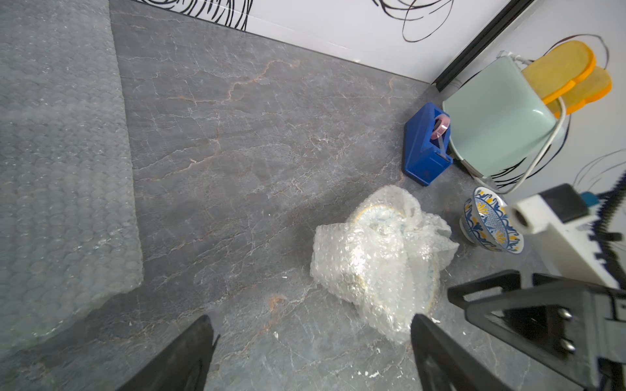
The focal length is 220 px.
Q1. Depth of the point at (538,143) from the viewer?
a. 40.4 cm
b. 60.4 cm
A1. a. 40.4 cm

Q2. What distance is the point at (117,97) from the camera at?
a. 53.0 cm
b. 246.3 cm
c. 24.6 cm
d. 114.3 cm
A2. c. 24.6 cm

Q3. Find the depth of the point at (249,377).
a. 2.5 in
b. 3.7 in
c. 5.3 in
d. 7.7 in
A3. d. 7.7 in

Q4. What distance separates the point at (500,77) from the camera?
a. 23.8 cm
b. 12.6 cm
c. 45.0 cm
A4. c. 45.0 cm

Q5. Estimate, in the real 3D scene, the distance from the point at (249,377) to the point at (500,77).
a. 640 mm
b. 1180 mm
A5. a. 640 mm

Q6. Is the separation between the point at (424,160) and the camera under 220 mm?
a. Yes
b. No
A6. b. No

